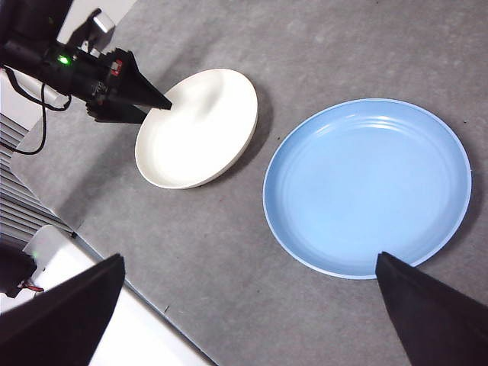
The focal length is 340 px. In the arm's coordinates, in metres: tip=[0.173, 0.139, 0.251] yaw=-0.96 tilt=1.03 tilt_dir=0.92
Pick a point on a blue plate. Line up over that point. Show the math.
Blue plate: pixel (370, 178)
Going straight down, the gripper lands at: (370, 350)
Offset right in the picture ~ 0.032 m
Offset up in the picture ~ 0.158 m
Picture right, in the arm's axes = (cos(yaw), sin(yaw)) = (cos(-0.96), sin(-0.96)) = (0.574, -0.819)
Picture up, in the arm's axes = (-sin(yaw), cos(yaw)) = (0.819, 0.574)
Move = offset right * picture right + offset up * picture up = 0.032 * (0.574, -0.819) + 0.158 * (0.819, 0.574) = (0.148, 0.064) m
New position = tip + move = (0.173, 0.139) + (0.148, 0.064) = (0.321, 0.203) m
Length of the move = sqrt(0.148**2 + 0.064**2) = 0.161 m
Lined up to begin with (within 0.02 m)? 0.161 >= 0.02, so no
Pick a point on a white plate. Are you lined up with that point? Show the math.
White plate: pixel (191, 142)
Going straight down, the gripper lands at: (370, 350)
Offset right in the picture ~ -0.197 m
Offset up in the picture ~ 0.280 m
Picture right, in the arm's axes = (cos(yaw), sin(yaw)) = (cos(-0.96), sin(-0.96)) = (0.574, -0.819)
Picture up, in the arm's axes = (-sin(yaw), cos(yaw)) = (0.819, 0.574)
Move = offset right * picture right + offset up * picture up = -0.197 * (0.574, -0.819) + 0.280 * (0.819, 0.574) = (0.116, 0.322) m
New position = tip + move = (0.173, 0.139) + (0.116, 0.322) = (0.289, 0.461) m
Length of the move = sqrt(0.116**2 + 0.322**2) = 0.342 m
Lined up (within 0.02 m)? 0.342 >= 0.02, so no
